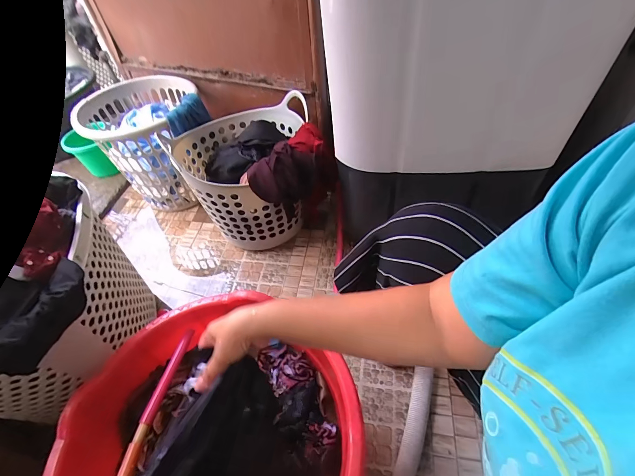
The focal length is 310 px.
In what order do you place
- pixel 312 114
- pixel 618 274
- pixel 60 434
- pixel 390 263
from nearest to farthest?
pixel 618 274 → pixel 390 263 → pixel 60 434 → pixel 312 114

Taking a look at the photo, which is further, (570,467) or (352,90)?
(352,90)

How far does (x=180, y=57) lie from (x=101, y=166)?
0.520 m

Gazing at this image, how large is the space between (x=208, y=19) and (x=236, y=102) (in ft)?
0.804

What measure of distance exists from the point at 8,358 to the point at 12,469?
37.2cm

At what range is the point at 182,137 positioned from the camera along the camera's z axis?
35.37 inches

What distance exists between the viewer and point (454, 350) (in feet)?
1.093

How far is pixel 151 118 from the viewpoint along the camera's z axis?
0.981m

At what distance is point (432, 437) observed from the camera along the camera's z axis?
0.655 m

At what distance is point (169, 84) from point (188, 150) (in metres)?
0.303

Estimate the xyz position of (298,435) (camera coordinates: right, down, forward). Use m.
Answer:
(-0.033, 0.343, 0.545)

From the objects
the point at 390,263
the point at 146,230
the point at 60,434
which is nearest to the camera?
the point at 390,263

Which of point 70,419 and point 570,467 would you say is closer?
point 570,467

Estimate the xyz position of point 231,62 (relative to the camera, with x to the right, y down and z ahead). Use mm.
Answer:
(-299, -612, 1093)

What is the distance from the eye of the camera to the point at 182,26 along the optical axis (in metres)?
1.038

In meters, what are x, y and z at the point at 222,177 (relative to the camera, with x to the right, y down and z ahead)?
(-0.264, -0.168, 0.870)

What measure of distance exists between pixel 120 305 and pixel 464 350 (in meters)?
0.655

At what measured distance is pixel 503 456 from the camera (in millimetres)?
222

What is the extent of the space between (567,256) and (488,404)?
0.132m

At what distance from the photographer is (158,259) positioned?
106.3cm

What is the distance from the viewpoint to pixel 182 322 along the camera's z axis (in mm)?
604

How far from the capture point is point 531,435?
8.28 inches
